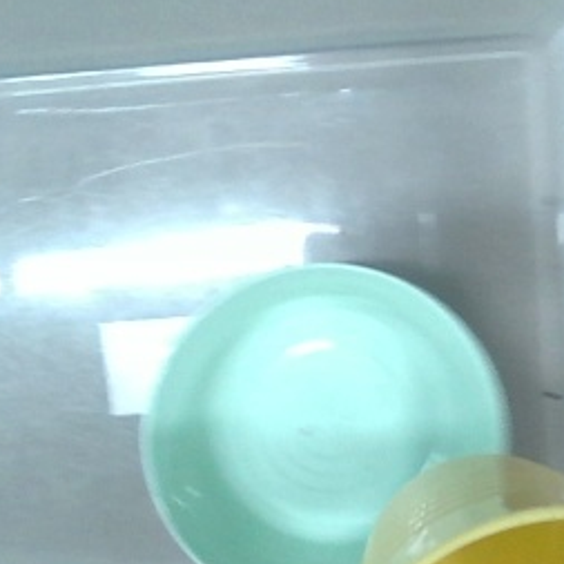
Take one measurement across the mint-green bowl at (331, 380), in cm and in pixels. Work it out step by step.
Physical size ≈ 12.7 cm
Edges: (182, 545), (438, 304)
Size in pixels = √((438 − 182)² + (545 − 304)²) = 352 px
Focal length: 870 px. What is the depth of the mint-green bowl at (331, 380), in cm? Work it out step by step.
Depth = focal length × physical size ÷ size in pixels = 870 × 12.7 ÷ 352 = 31.4 cm
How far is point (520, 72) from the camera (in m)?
0.319
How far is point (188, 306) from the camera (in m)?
0.329
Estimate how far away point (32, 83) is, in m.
0.318
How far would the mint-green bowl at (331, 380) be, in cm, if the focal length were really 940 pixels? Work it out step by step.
Depth = focal length × physical size ÷ size in pixels = 940 × 12.7 ÷ 352 = 33.9 cm
